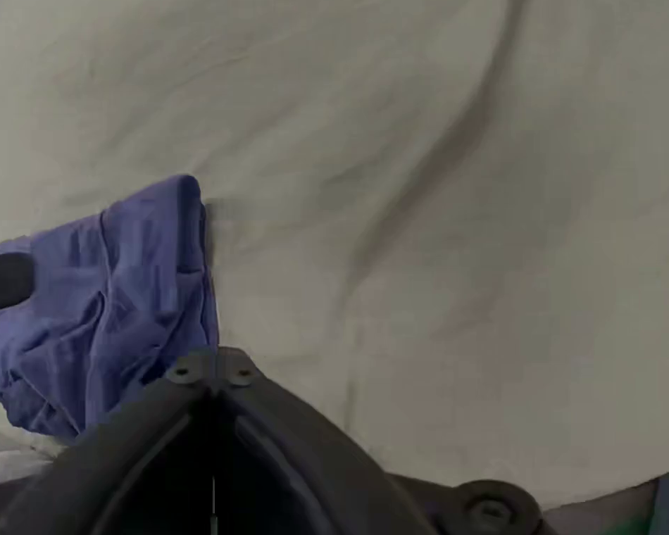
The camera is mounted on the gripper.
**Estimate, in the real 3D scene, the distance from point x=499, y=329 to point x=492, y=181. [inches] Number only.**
3

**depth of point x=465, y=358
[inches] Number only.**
9

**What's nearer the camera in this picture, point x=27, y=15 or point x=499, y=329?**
point x=499, y=329

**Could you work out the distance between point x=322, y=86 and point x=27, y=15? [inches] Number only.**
30

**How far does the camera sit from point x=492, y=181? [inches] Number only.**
10

